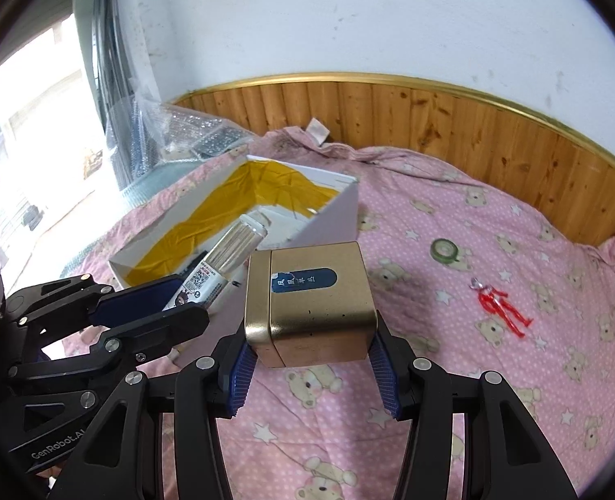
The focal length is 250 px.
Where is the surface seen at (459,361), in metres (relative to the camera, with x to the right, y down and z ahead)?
(0.185, 0.136, 0.245)

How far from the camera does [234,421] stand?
0.755 feet

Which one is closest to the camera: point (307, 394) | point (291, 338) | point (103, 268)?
point (291, 338)

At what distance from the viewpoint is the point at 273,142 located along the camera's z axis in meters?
0.644

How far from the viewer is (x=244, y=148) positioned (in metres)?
0.643

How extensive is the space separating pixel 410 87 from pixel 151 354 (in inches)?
22.31

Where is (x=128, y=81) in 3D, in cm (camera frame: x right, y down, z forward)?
(-81.3, -75.7, 72.0)

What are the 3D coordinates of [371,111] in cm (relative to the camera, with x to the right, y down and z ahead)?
(14.7, -31.7, 50.0)

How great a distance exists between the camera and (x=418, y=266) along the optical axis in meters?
0.358

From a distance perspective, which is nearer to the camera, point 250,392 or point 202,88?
point 250,392

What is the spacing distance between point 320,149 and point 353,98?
15.8 centimetres

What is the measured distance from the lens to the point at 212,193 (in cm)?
40.3

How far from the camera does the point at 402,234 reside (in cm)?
41.2

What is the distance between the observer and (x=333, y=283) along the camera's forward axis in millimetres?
100

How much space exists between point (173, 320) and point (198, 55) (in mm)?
1037

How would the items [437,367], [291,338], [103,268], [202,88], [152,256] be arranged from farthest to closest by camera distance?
[202,88]
[103,268]
[152,256]
[291,338]
[437,367]

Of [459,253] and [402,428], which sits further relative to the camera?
[459,253]

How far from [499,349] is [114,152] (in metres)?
1.341

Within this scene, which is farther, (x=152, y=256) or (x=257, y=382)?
(x=152, y=256)

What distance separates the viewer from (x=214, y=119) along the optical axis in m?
0.777

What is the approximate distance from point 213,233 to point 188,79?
2.859ft

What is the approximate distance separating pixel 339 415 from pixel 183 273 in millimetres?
328

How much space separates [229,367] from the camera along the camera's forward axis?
7.6 centimetres
